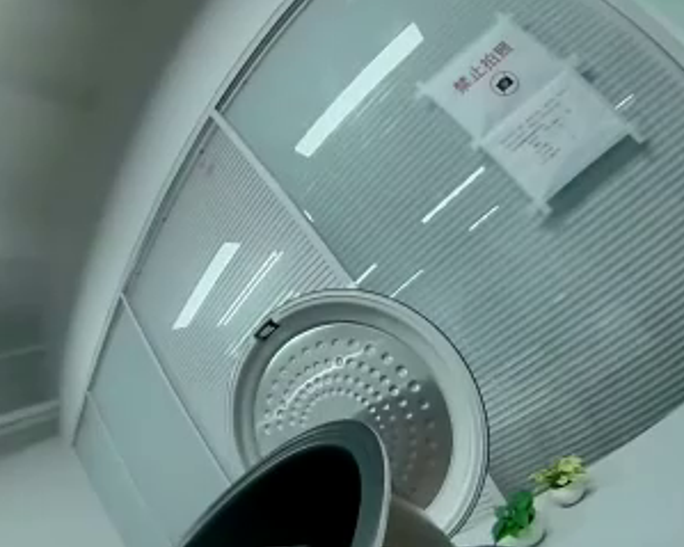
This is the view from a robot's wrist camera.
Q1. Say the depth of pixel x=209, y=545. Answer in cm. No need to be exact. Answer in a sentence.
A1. The distance from the camera to pixel x=209, y=545 comes out to 16 centimeters.

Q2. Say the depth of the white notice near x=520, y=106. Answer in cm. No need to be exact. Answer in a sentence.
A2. The distance from the camera to the white notice near x=520, y=106 comes out to 85 centimeters.

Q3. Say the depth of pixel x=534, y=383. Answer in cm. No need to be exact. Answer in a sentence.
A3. The distance from the camera to pixel x=534, y=383 comes out to 81 centimeters.

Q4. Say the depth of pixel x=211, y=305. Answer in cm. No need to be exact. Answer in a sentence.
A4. The distance from the camera to pixel x=211, y=305 comes out to 141 centimeters.

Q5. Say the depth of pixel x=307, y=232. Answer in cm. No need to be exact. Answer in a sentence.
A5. The distance from the camera to pixel x=307, y=232 comes out to 116 centimeters.

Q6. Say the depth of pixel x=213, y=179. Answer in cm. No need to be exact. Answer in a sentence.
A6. The distance from the camera to pixel x=213, y=179 comes out to 141 centimeters.

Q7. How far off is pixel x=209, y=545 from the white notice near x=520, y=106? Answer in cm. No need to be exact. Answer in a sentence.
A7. Measured in 3D, the distance from the white notice near x=520, y=106 to pixel x=209, y=545 is 106 centimeters.

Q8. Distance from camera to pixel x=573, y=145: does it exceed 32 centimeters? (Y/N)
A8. Y

